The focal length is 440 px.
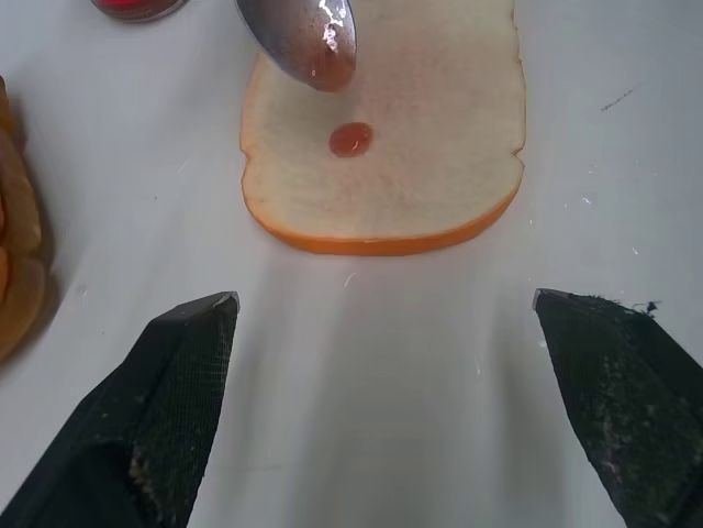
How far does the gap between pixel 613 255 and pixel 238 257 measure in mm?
125

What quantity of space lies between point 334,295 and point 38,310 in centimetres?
11.5

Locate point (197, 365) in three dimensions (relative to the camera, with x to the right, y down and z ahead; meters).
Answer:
(-0.027, 0.017, 0.078)

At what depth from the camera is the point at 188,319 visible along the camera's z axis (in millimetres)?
77

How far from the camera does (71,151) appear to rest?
0.193 meters

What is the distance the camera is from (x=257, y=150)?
0.161m

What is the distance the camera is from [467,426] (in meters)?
0.126

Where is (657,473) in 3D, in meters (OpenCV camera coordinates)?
(0.043, 0.028, 0.061)

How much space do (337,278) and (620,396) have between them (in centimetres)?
9.5

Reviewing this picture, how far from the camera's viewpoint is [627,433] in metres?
0.067

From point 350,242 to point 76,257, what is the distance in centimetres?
11.3

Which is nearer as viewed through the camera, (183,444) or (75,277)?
(183,444)

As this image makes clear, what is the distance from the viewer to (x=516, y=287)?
139mm

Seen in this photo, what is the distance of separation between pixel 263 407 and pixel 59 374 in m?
0.078

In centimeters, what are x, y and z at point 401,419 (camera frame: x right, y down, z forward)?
(1.5, 4.4, 13.0)

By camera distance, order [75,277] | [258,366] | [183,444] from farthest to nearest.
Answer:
[75,277] → [258,366] → [183,444]

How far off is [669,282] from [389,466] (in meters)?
0.101

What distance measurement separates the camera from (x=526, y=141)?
157 millimetres

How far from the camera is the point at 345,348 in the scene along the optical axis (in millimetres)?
141

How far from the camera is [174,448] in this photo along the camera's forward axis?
6.8 centimetres

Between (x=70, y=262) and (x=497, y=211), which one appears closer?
(x=497, y=211)

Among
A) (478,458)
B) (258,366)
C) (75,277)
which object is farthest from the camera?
(75,277)

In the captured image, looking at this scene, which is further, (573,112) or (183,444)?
(573,112)
